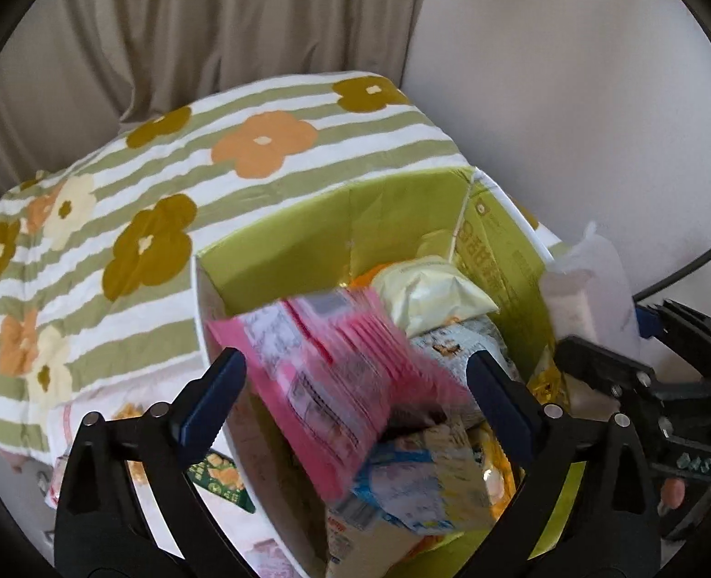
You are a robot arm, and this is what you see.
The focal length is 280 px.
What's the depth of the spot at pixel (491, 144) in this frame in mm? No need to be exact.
709
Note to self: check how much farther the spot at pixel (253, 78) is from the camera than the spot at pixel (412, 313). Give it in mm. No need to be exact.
581
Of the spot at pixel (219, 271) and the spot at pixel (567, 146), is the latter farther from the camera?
yes
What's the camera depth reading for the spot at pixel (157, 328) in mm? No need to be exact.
427
